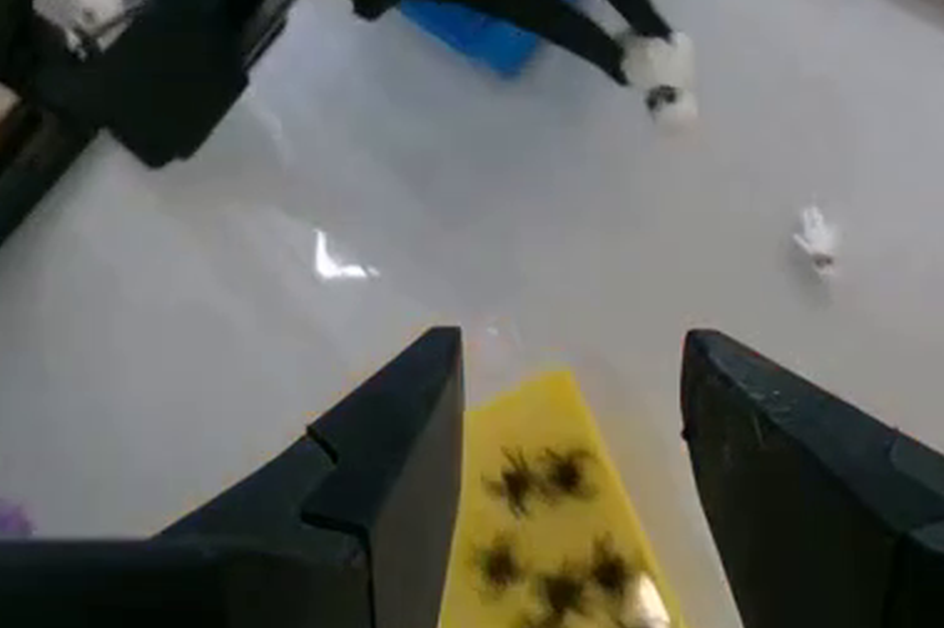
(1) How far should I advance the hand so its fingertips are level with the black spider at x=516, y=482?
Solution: 24.0 centimeters
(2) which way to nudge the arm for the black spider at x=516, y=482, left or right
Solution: left
